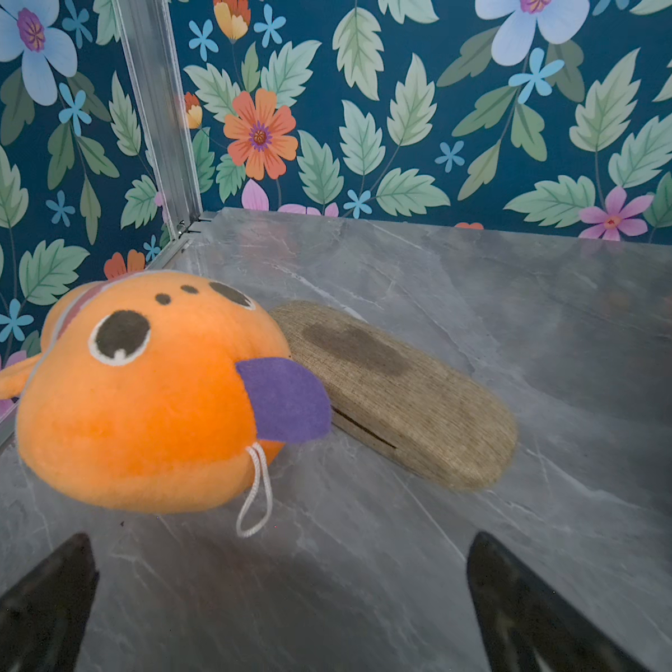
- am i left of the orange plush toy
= no
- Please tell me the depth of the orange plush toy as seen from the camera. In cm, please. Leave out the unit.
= 13.2
